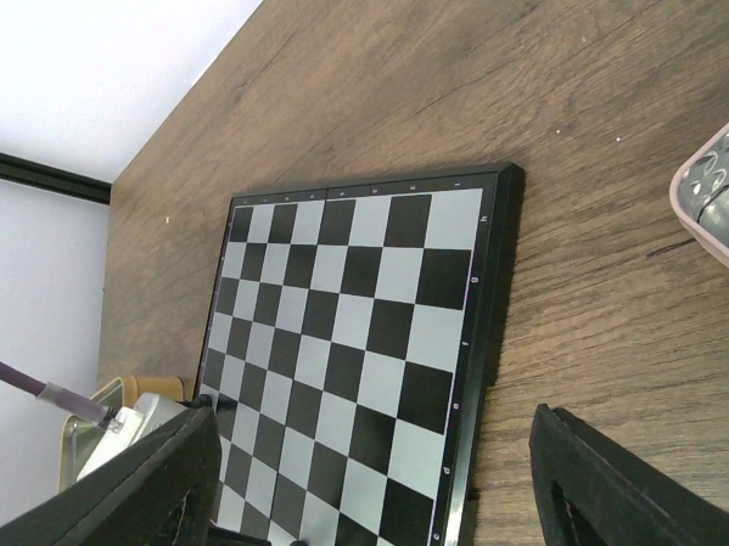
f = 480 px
Prompt: how about the pink tray located at x=722, y=195, is it farther than 39 centimetres from the camera
Answer yes or no.
Response: No

Prompt: closer to camera: the spot at pixel x=640, y=265 or the spot at pixel x=540, y=88? Answer in a sentence.
Response: Of the spot at pixel x=640, y=265 and the spot at pixel x=540, y=88, the one in front from the camera's view is the spot at pixel x=640, y=265.

Prompt: Report the depth value at the spot at pixel x=631, y=76. Answer in a sentence.
Response: The picture puts the spot at pixel x=631, y=76 at a depth of 21.7 centimetres.

Prompt: The spot at pixel x=527, y=367 is how far from the camera? Answer in a sentence.
Response: Along the camera's viewing axis, the spot at pixel x=527, y=367 is 22.9 centimetres out.

Prompt: Find the distance between the spot at pixel x=376, y=332 and the camera. Answer in a sentence.
Response: In this image, the depth of the spot at pixel x=376, y=332 is roughly 28.0 centimetres.

Prompt: Can you tell how far the spot at pixel x=484, y=15 is from the camera? Answer in a sentence.
Response: Looking through the camera, the spot at pixel x=484, y=15 is about 28.5 centimetres away.

